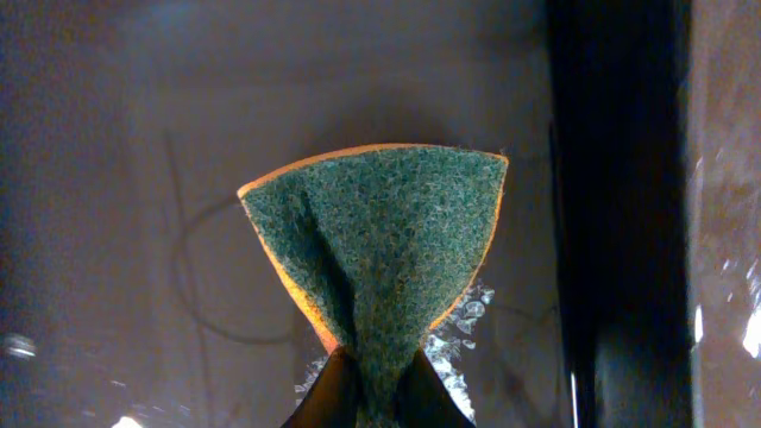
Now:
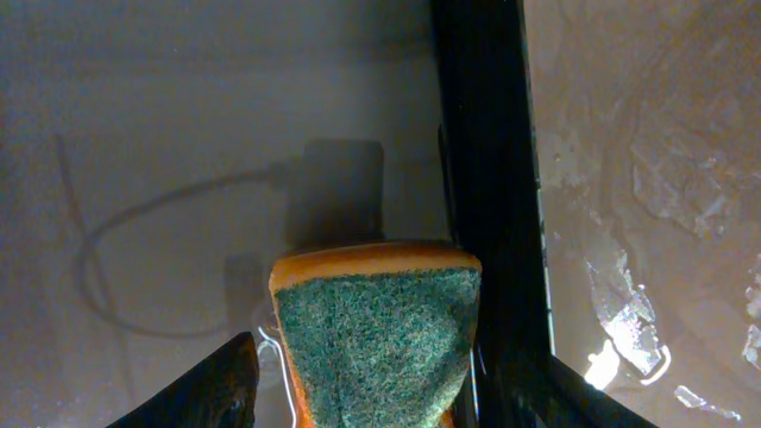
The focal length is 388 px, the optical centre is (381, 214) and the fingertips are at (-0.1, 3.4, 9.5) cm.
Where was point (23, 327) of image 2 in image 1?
[126, 306]
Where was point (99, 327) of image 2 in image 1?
[189, 317]
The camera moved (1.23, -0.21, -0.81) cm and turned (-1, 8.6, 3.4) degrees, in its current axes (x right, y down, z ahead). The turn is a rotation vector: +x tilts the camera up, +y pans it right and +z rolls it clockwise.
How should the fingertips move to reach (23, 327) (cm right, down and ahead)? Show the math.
In image 1: (126, 306)
Lens distortion: small
With the camera's turn undone = (126, 306) rotated by (1, -8.6, -3.4) degrees = (41, 328)
Disparity in x = 41 - 23 = 18 px
Pixels from centre = 41 - 381 = -340 px
Depth = (focal length * move right - pixels from centre * move ahead) / disparity = (388 * 1.23 - (-340) * (-0.81)) / 18 = (477.24 - 275.4) / 18 = 201.84 / 18 = 11.2 cm
Right of the camera: about -10.5 cm
Down from the camera: about 3.3 cm
Offset = (right, down, depth) - fingertips = (-10.5, 3.3, 11.2) - (-0.1, 3.4, 9.5) = (-10.4, -0.1, 1.7) cm
Between the fingers? no
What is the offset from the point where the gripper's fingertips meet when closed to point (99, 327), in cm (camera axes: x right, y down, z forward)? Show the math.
In image 1: (189, 317)
Lens distortion: small, but there's too little parallax to triangulate reliably
Depth by eye: about 11.0 cm
Right of the camera = (x - centre x) * depth / focal length = (99 - 381) * 11.0 / 388 = -8.0 cm
Down from the camera = (y - centre y) * depth / focal length = (327 - 214) * 11.0 / 388 = 3.2 cm
Offset = (right, down, depth) - fingertips = (-8.0, 3.2, 11.0) - (-0.1, 3.4, 9.5) = (-7.9, -0.2, 1.5) cm
Between the fingers? no
